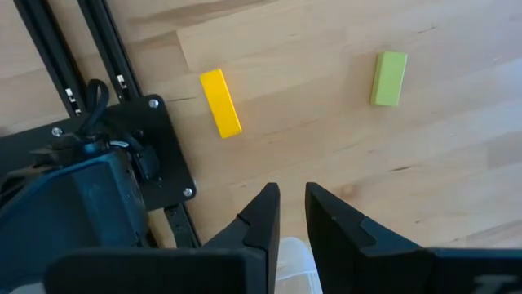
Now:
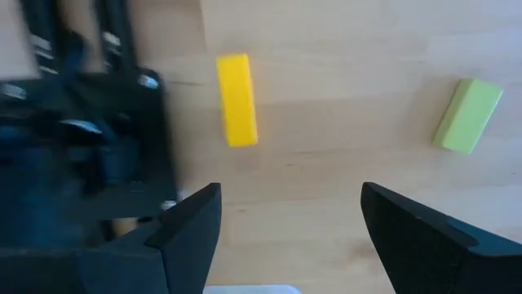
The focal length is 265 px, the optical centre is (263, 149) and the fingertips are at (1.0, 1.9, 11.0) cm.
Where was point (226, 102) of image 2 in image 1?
[212, 107]
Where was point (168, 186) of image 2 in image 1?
[186, 178]
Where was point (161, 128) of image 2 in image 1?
[171, 135]
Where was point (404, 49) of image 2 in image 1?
[331, 39]
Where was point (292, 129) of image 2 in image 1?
[265, 116]
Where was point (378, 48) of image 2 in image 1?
[313, 43]
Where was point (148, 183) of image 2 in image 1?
[169, 177]
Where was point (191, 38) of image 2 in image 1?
[176, 65]
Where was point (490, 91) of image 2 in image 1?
[397, 58]
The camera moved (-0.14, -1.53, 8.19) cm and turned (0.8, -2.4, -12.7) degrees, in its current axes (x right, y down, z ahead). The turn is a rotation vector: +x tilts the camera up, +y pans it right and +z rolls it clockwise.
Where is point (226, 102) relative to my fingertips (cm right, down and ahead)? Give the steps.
Match in image 1: (212, 107)
Lens distortion: small
Without the rotation = (212, 107) rotated by (-0.8, 2.4, 12.7) degrees = (233, 102)
Shift in x = 233 - 226 = 7 px, too small to triangulate
Depth ~ 22.4 cm
Right of the camera = (x - centre x) * depth / focal length = (226 - 263) * 22.4 / 265 = -3.1 cm
Down from the camera = (y - centre y) * depth / focal length = (102 - 149) * 22.4 / 265 = -4.0 cm
From the fingertips = (right, down, depth) - fingertips = (-3.1, -4.0, 22.4) - (1.0, 1.9, 11.0) = (-4.1, -5.9, 11.4) cm
If I closed now, would that point be between the fingertips? no
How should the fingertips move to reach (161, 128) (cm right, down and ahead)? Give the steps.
Match in image 1: (171, 135)
Lens distortion: small
Without the rotation = (171, 135) rotated by (-0.8, 2.4, 12.7) degrees = (188, 120)
Shift in x = 188 - 161 = 27 px
Pixels from centre = 188 - 263 = -75 px
Depth = (focal length * move right - pixels from centre * move ahead) / shift = (265 * (-0.14) - (-75) * 8.19) / 27 = (-37.1 - (-614.25)) / 27 = 577.15 / 27 = 21.4 cm
Right of the camera = (x - centre x) * depth / focal length = (161 - 263) * 21.4 / 265 = -8.2 cm
Down from the camera = (y - centre y) * depth / focal length = (128 - 149) * 21.4 / 265 = -1.7 cm
From the fingertips = (right, down, depth) - fingertips = (-8.2, -1.7, 21.4) - (1.0, 1.9, 11.0) = (-9.2, -3.6, 10.4) cm
If I closed now, would that point be between the fingertips? no
